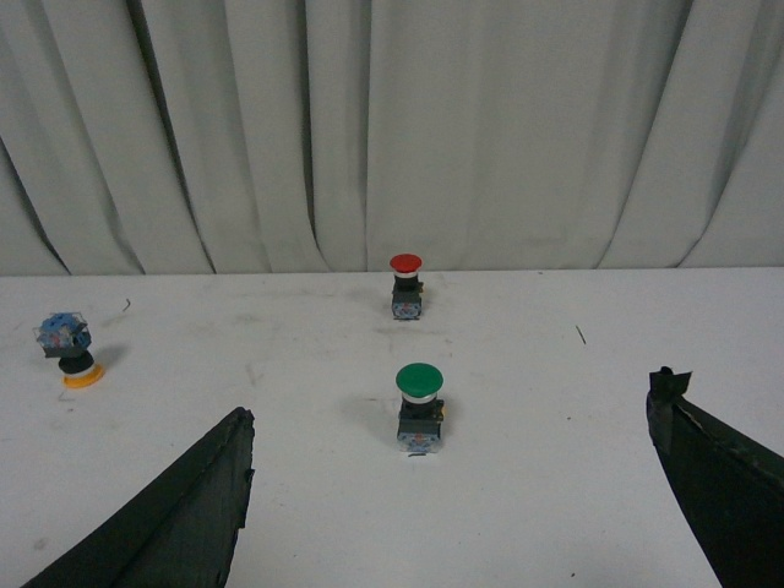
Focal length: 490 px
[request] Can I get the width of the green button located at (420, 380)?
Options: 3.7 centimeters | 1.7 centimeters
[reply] 3.7 centimeters
